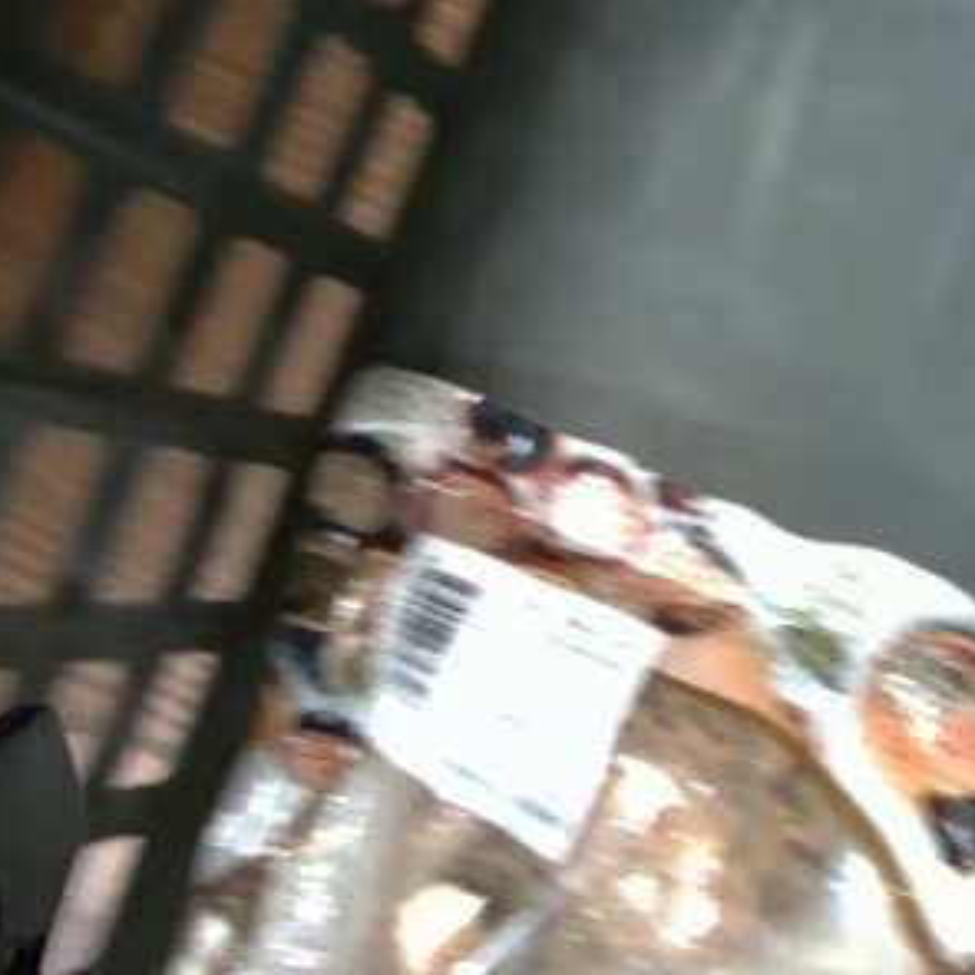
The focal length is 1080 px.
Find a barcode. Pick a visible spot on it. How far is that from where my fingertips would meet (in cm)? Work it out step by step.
Where the fingertips would meet: at (608, 762), depth ≈ 9.5 cm
Barcode: at (437, 596), depth ≈ 18.8 cm
Ahead = object depth − fingertip depth = 18.8 − 9.5 = 9.3 cm
Right of the fingertips ≈ -3.1 cm
Down from the fingertips ≈ 0.4 cm
Distance = √(ahead² + right² + down²) = √(9.3² + (-3.1)² + 0.4²) = 9.8 cm
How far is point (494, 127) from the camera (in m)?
0.207
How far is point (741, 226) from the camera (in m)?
0.209
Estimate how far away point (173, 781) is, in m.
0.200
